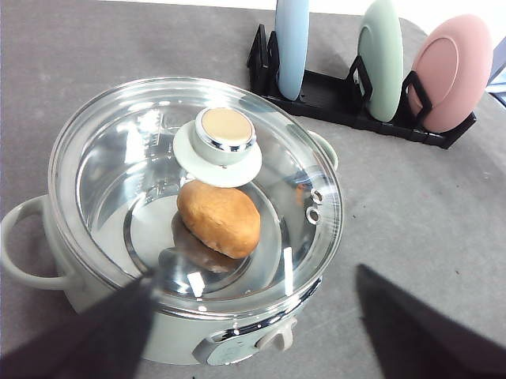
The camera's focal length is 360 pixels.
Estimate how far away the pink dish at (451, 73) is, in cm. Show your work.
Physical size ≈ 17.1 cm
Edge pixels: (446, 20), (462, 121)
Apparent size = √((462 - 446)² + (121 - 20)²) = 102 px
Depth = focal length × physical size / apparent size = 360 × 17.1 / 102 = 60.4 cm
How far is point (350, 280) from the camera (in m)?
0.457
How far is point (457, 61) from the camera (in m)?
0.576
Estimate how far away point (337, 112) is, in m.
0.634
